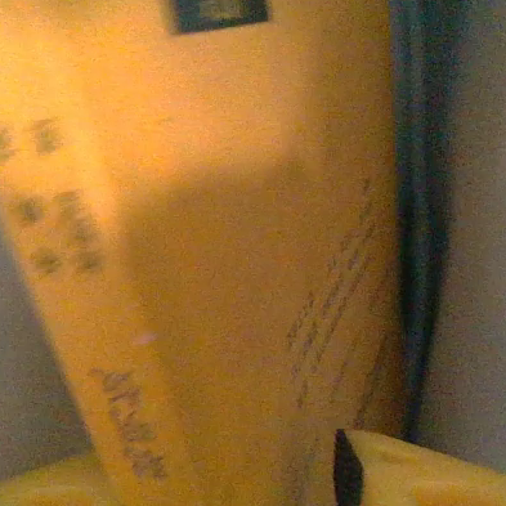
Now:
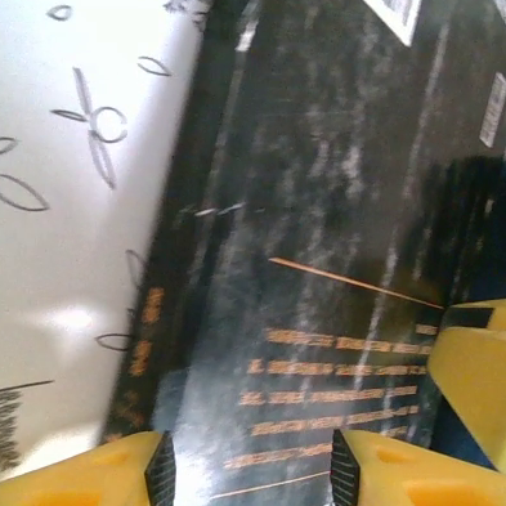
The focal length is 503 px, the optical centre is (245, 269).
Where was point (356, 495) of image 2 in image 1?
on the gripper
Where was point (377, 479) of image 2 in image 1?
on the gripper
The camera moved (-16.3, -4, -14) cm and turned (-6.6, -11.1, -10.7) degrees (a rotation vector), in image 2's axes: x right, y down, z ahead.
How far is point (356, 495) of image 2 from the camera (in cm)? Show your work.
In image 1: it moves with the camera, so can't triangulate
Estimated depth ≈ 7.6 cm
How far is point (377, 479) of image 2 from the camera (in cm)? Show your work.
In image 1: it moves with the camera, so can't triangulate
Estimated depth ≈ 7.0 cm
